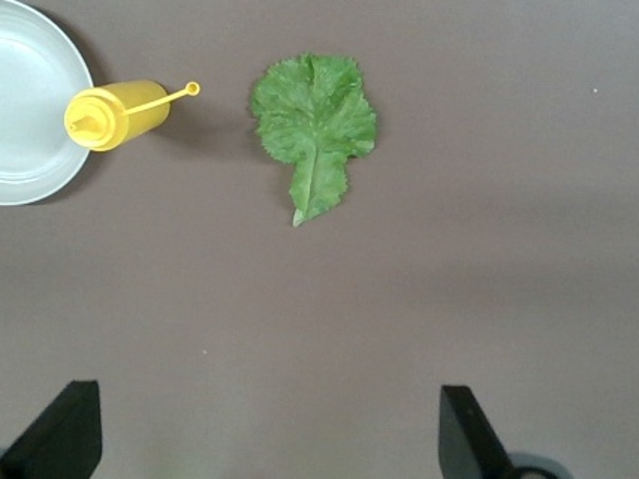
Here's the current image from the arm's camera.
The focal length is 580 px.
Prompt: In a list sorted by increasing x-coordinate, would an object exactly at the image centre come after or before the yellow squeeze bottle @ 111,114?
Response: After

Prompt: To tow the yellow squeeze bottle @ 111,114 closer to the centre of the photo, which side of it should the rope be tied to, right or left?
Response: Right

